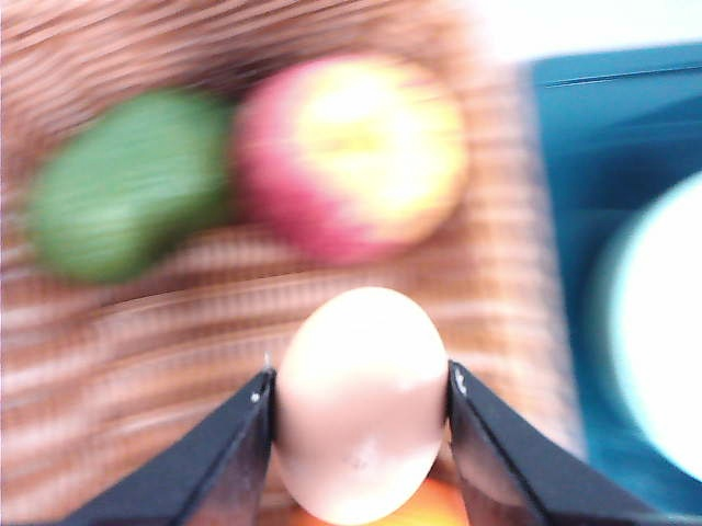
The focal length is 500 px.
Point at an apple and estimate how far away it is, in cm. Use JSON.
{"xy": [351, 159], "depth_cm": 15.5}
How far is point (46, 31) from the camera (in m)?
0.171
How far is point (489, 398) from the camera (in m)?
0.106
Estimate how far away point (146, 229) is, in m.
0.170
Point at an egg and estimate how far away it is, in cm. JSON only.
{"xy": [361, 407], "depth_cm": 10.2}
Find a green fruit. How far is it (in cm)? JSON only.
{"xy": [122, 197], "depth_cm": 16.0}
